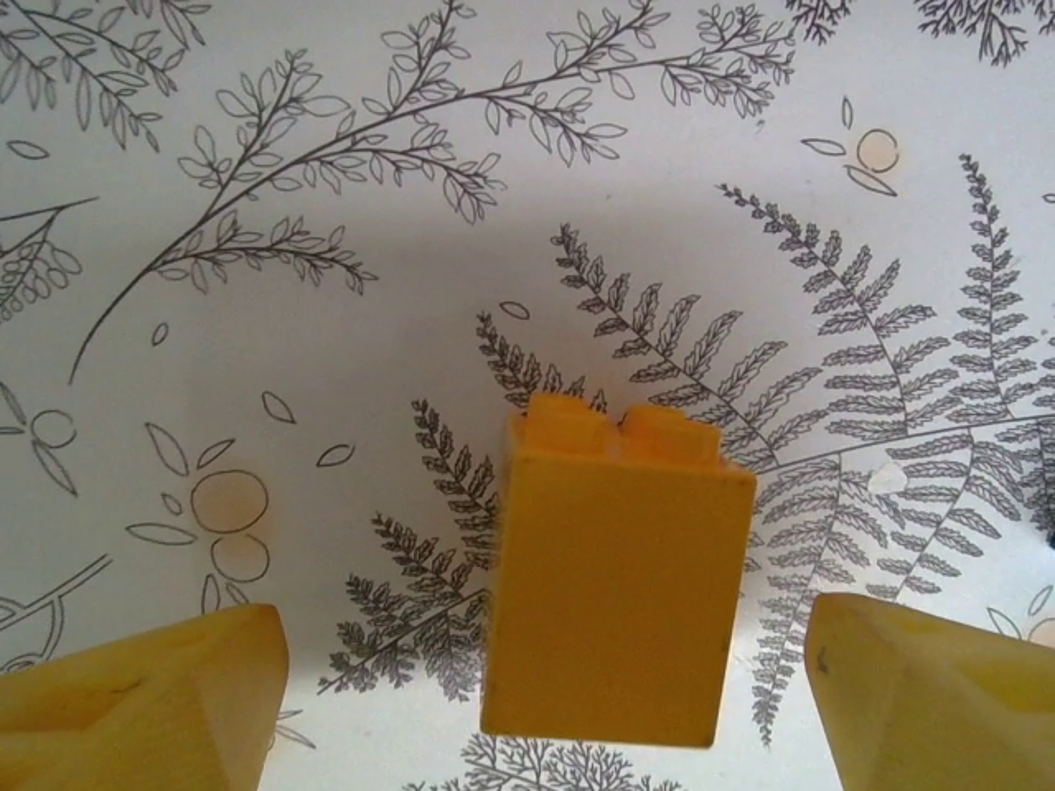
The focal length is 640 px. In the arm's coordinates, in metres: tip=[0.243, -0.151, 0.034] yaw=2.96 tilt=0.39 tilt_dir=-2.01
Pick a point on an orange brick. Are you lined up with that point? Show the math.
Orange brick: at (610, 567)
Going straight down, the gripper lands at: (545, 631)
Error right in the image ≈ 0.009 m
Error up in the image ≈ 0.011 m
Image right, in the arm's axes = (cos(yaw), sin(yaw)) = (cos(2.96), sin(2.96)) = (-0.984, 0.181)
Image up, in the arm's axes = (-sin(yaw), cos(yaw)) = (-0.181, -0.984)
Move = error right × image right + error up × image up = 0.009 × (-0.984, 0.181) + 0.011 × (-0.181, -0.984) = (-0.011, -0.009) m
Target = tip + move = (0.243, -0.151) + (-0.011, -0.009) = (0.232, -0.160) m
Length of the move = √((-0.011)² + (-0.009)²) = 0.014 m
Lined up (within 0.02 m)? 0.014 < 0.02, so yes
